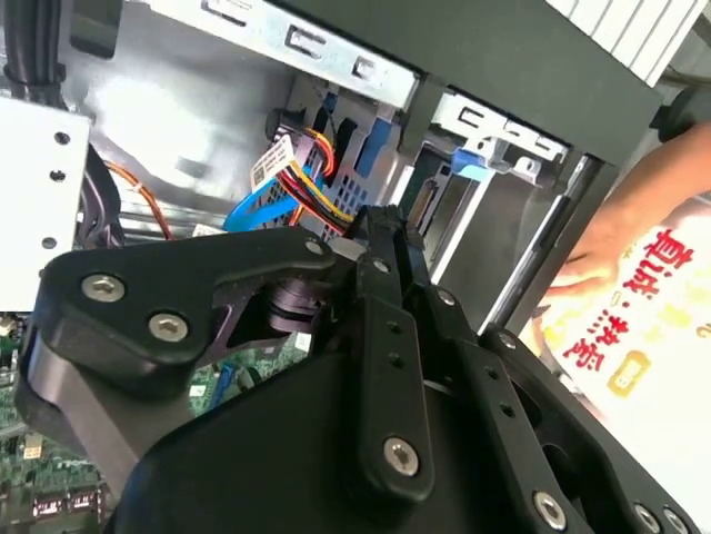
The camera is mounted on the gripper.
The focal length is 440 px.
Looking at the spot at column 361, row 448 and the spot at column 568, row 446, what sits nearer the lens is the spot at column 361, row 448.
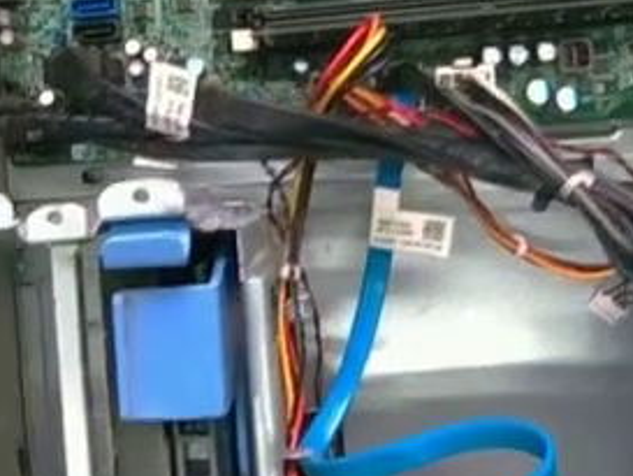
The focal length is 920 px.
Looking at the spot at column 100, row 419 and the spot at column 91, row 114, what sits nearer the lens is the spot at column 100, row 419.
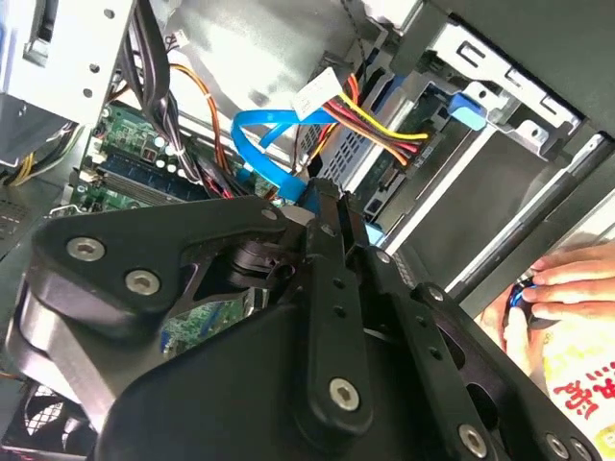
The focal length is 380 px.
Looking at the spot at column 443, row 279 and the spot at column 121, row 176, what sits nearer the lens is the spot at column 443, row 279.
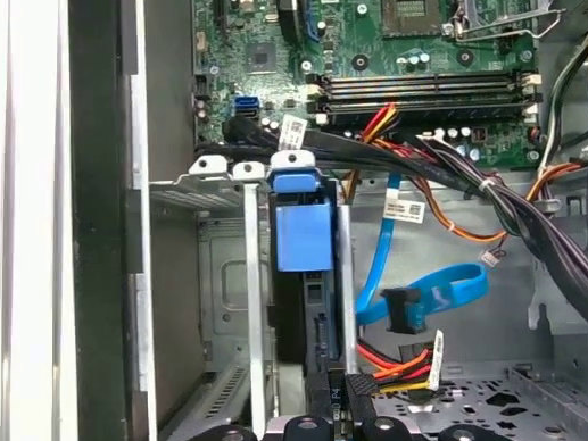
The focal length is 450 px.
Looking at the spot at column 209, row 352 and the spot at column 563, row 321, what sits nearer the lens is the spot at column 563, row 321.
